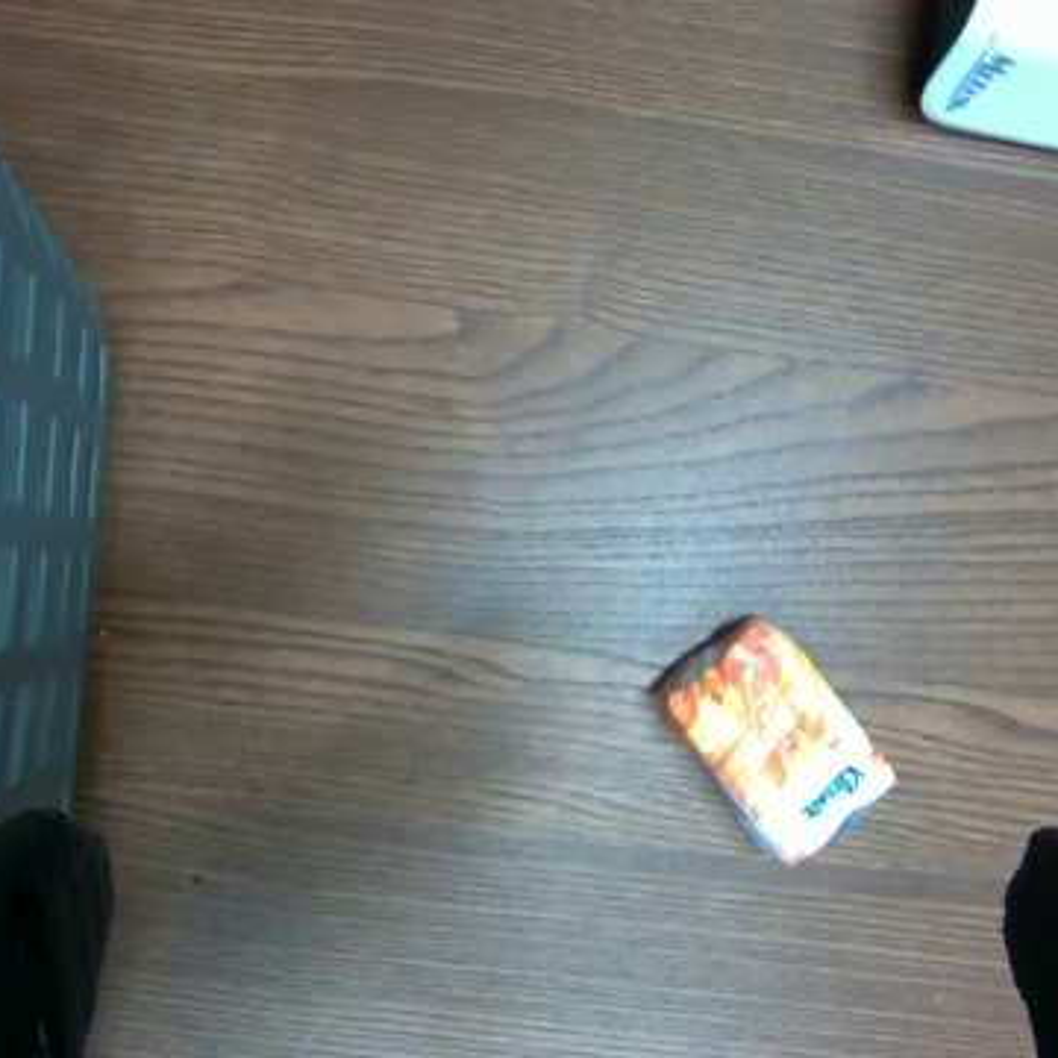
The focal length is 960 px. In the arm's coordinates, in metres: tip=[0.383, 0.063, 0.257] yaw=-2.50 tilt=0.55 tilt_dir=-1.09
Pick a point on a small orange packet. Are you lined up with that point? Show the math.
Small orange packet: pixel (765, 721)
Spot straight below the gripper: (475, 684)
Gap right in the image: about 0.101 m
Gap up in the image: about -0.010 m
Image right, in the arm's axes = (cos(yaw), sin(yaw)) = (cos(-2.50), sin(-2.50)) = (-0.801, -0.598)
Image up, in the arm's axes = (-sin(yaw), cos(yaw)) = (0.598, -0.801)
Move = gap right * image right + gap up * image up = 0.101 * (-0.801, -0.598) + (-0.010) * (0.598, -0.801) = (-0.087, -0.052) m
Target = tip + move = (0.383, 0.063) + (-0.087, -0.052) = (0.296, 0.011) m
Length of the move = sqrt((-0.087)^2 + (-0.052)^2) = 0.101 m
Lined up (within 0.02 m)? 0.101 >= 0.02, so no
